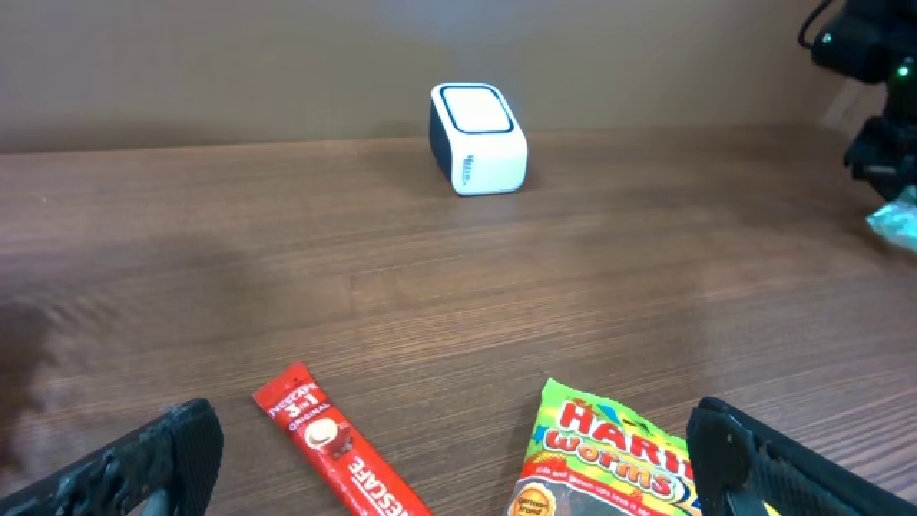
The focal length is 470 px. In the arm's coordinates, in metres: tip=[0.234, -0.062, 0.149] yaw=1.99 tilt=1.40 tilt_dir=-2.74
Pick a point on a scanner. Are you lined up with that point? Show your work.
Scanner: pixel (480, 138)
Where the gripper would land, going straight down: below the picture
Gap right in the picture ≈ 0.032 m
Gap up in the picture ≈ 0.417 m
Picture right, in the arm's axes = (cos(yaw), sin(yaw)) = (cos(1.99), sin(1.99)) = (-0.407, 0.913)
Picture up, in the arm's axes = (-sin(yaw), cos(yaw)) = (-0.913, -0.407)
Move = gap right * picture right + gap up * picture up = 0.032 * (-0.407, 0.913) + 0.417 * (-0.913, -0.407) = (-0.394, -0.141) m
New position = tip + move = (0.234, -0.062) + (-0.394, -0.141) = (-0.160, -0.203) m
Length of the move = sqrt((-0.394)^2 + (-0.141)^2) = 0.418 m
Lined up (within 0.02 m)? 0.418 >= 0.02, so no
